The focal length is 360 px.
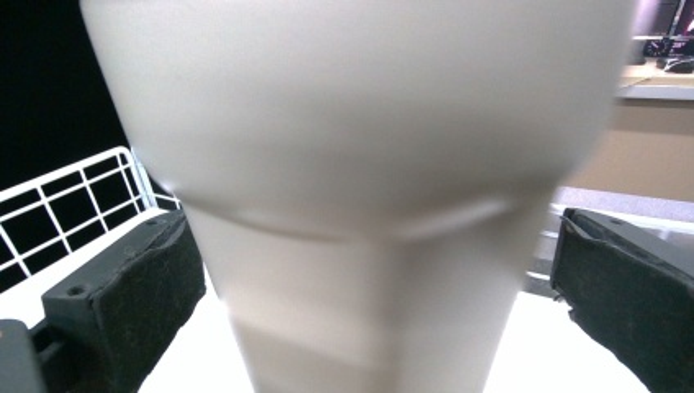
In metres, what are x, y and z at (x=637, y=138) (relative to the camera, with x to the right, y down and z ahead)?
(0.995, -0.197, 1.206)

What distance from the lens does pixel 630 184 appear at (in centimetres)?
128.0

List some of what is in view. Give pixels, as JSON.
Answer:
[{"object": "cup", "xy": [359, 189]}]

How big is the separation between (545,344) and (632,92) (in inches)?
53.83

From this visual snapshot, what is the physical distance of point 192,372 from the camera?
0.15 m

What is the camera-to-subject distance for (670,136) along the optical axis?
3.833 feet

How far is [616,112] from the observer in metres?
1.20

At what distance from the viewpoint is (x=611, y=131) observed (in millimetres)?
1225

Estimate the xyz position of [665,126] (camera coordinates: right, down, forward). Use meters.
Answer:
(1.050, -0.228, 1.163)

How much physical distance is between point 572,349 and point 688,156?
147.0cm

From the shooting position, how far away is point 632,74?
3.877 ft

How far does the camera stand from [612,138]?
123.4cm

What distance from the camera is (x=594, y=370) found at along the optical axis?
0.14m

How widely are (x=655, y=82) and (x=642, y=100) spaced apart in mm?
60
